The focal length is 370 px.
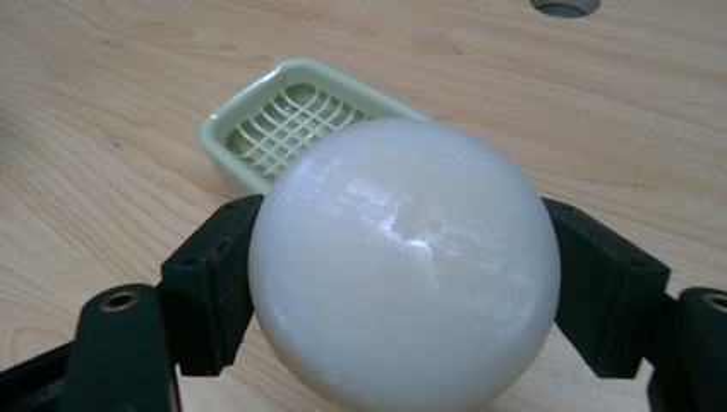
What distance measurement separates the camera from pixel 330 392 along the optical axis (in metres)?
0.066

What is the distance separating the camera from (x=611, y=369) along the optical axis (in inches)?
2.80

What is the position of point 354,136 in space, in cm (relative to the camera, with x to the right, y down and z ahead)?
(-0.2, -1.5, 8.3)

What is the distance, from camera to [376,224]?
7.2 centimetres

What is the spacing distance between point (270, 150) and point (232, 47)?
0.141m

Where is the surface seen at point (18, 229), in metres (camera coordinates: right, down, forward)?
(-0.207, 0.014, 0.222)

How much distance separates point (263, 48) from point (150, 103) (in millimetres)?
94

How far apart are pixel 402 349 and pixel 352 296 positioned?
0.041ft

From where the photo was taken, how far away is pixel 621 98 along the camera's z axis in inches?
8.73

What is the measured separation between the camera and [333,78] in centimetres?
21.5

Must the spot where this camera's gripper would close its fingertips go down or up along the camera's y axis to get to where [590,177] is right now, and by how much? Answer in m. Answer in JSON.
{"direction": "up", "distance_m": 0.021}

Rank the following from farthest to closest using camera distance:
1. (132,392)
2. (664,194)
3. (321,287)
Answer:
(664,194)
(321,287)
(132,392)

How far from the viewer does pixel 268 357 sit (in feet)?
0.541

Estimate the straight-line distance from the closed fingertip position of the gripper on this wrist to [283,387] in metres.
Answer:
0.094

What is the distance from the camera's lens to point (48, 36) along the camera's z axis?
34.4cm

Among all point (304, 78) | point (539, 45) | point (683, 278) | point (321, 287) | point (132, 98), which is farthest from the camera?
point (132, 98)

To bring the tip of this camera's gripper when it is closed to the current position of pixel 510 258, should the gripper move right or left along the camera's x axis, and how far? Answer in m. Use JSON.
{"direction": "right", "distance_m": 0.019}

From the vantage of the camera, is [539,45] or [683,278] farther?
[539,45]

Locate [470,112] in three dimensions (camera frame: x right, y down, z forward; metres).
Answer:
(0.066, -0.057, 0.229)

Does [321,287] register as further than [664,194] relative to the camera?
No

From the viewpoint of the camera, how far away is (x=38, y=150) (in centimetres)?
25.9

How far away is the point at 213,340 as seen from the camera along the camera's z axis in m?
0.068

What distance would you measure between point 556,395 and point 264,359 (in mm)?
121

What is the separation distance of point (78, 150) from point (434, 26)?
0.884 ft

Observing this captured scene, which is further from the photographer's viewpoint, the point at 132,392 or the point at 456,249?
the point at 456,249

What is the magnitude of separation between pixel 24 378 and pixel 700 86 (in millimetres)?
315

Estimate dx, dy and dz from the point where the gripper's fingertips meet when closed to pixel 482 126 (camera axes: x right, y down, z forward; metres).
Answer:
(0.063, -0.054, 0.110)
